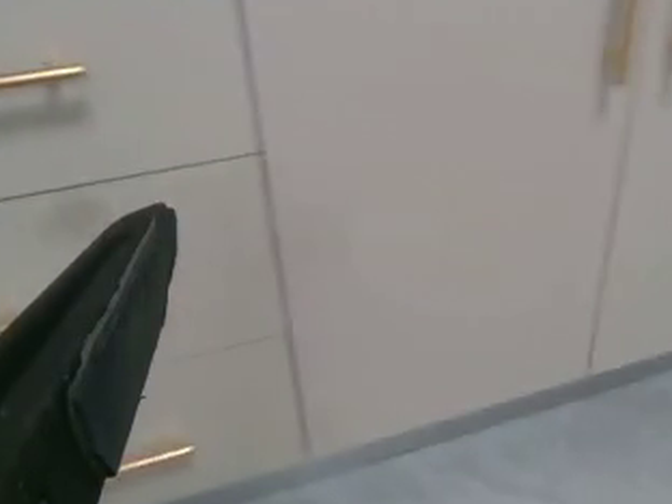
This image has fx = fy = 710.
Input: Any idea how far the spot at 356,317 is from the spot at 606,468, in inches?
Output: 17.4
Input: Any idea how far the spot at 457,33 is from the spot at 367,76, in inches?
Output: 4.0
Input: Any idea how far the spot at 3,227 is from the spot at 151,177, in inches?
Output: 5.3
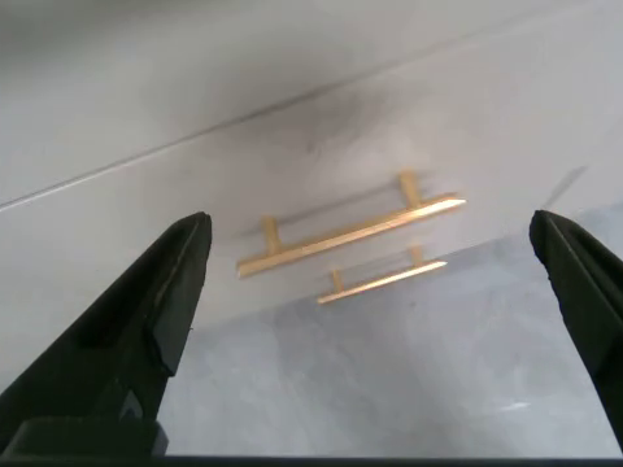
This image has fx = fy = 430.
Input: Any idea how far the spot at 8,270 is from the spot at 136,79, in inches?
Output: 7.0
Input: Any idea how far the spot at 454,366 is from the spot at 384,308, in inches?
Output: 5.6
Input: Any idea how far the spot at 353,25 is from the spot at 207,196, in inches?
Output: 5.1
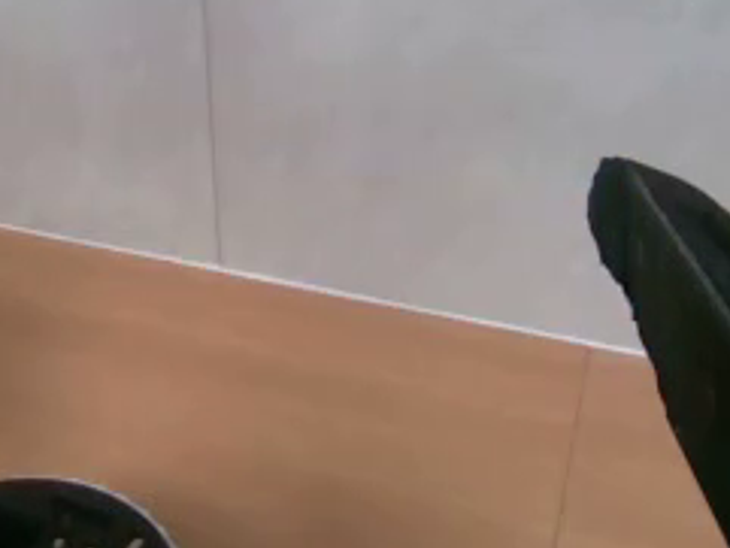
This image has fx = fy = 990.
Input: Any idea how far the spot at 577,161 is from the spot at 413,243, in inches?
Output: 5.8
Input: Any idea how far the spot at 567,28 is from the spot at 516,89, in inches?
Output: 2.2
Input: Any idea how far the spot at 249,65 is from the spot at 49,92, in inches?
Output: 7.6
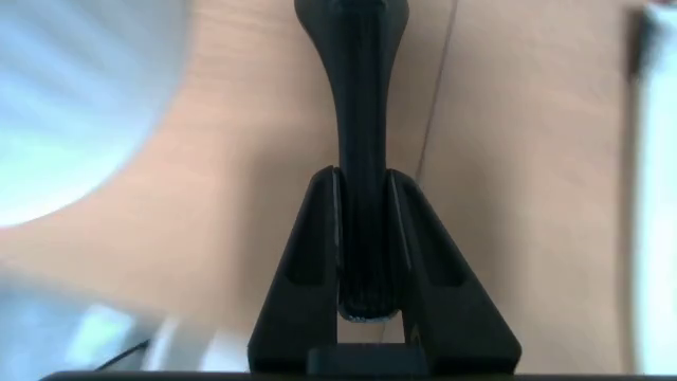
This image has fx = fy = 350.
Input: Any idea how far the spot at 523,287 is from the spot at 607,94, in inches?
Output: 3.7
Input: Any idea how far the spot at 174,96 is from the spot at 138,65, in inches?
Output: 0.7
Input: Any idea how far the spot at 159,225 is from the spot at 630,256, in inches?
Output: 7.6
